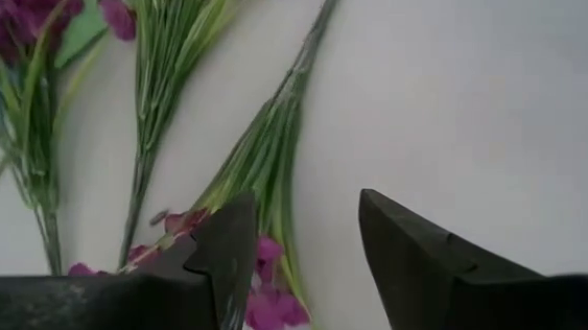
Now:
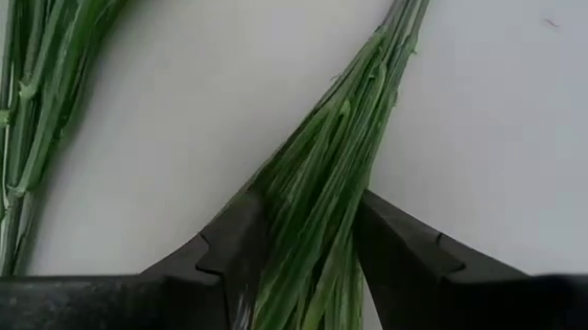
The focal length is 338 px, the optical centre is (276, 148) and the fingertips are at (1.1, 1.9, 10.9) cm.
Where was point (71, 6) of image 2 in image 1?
[172, 71]
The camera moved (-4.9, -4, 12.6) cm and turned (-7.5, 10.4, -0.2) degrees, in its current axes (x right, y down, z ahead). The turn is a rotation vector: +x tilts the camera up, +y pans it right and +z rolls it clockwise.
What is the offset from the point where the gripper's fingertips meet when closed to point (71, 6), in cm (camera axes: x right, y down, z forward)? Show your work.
In image 1: (172, 71)
Lens distortion: too large to triangulate
Depth: about 9.6 cm
Right of the camera = (x - centre x) * depth / focal length = (71 - 276) * 9.6 / 338 = -5.8 cm
Down from the camera = (y - centre y) * depth / focal length = (6 - 148) * 9.6 / 338 = -4.0 cm
From the fingertips = (right, down, depth) - fingertips = (-5.8, -4.0, 9.6) - (1.1, 1.9, 10.9) = (-6.9, -5.9, -1.3) cm
Between the fingers? no
